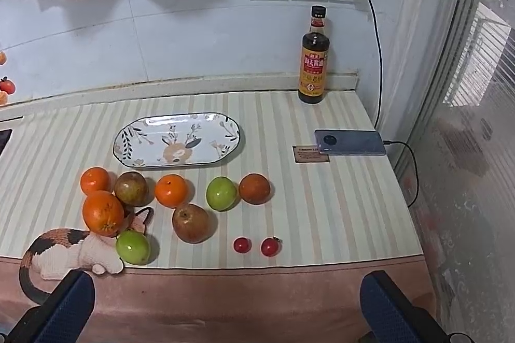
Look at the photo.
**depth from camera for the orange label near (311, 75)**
The camera is 70.2 centimetres from the orange label near (311, 75).

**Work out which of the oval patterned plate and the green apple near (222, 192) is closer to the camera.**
It looks like the green apple is nearer.

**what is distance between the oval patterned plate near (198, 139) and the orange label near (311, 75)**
Best guess: 30.0 centimetres.

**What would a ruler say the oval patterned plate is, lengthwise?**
Probably 27.7 centimetres.

